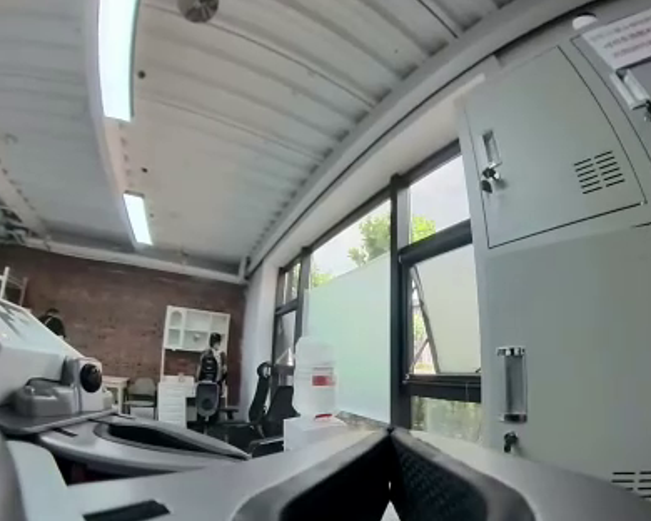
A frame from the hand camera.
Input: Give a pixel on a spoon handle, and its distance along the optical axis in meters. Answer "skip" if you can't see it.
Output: skip
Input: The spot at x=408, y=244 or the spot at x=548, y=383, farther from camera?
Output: spot at x=408, y=244
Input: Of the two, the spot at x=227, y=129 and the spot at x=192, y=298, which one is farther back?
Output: spot at x=192, y=298
